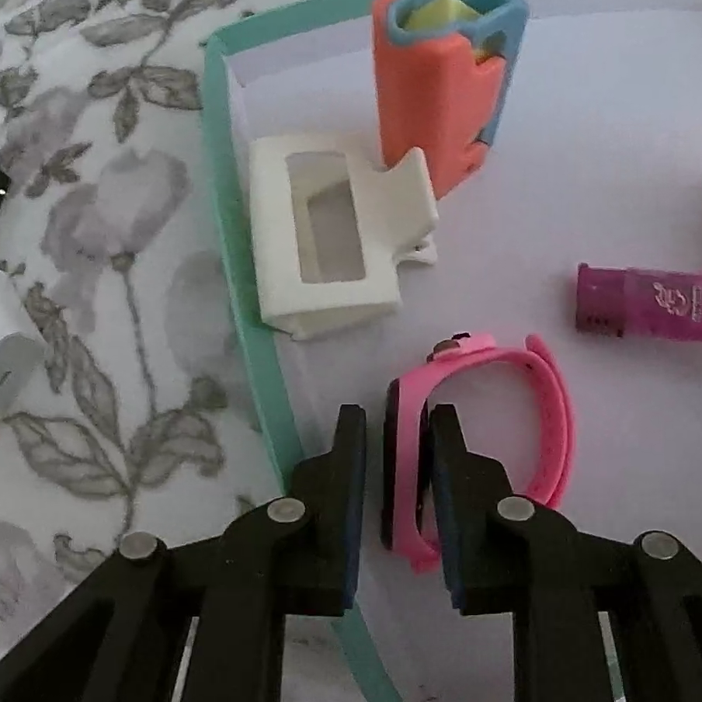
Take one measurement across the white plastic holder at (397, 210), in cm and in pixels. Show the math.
Real span ~ 4.4 cm
Edges: (252, 240), (436, 226)
Span in the image = sqrt((436 - 252)**2 + (240 - 226)**2) = 185 px
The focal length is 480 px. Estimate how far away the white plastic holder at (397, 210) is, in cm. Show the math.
Distance = focal length * real span / span in the image = 480 * 4.4 / 185 = 11.4 cm
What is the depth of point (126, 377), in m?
0.13
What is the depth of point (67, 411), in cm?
13.1
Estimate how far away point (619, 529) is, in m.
0.12
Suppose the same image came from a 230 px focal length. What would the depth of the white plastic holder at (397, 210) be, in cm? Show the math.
Distance = focal length * real span / span in the image = 230 * 4.4 / 185 = 5.5 cm
